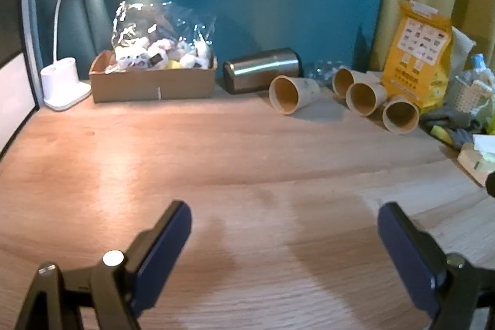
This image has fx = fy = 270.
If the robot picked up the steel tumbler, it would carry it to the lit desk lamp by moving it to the left in the frame.
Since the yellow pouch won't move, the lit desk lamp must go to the right in the image to meet it.
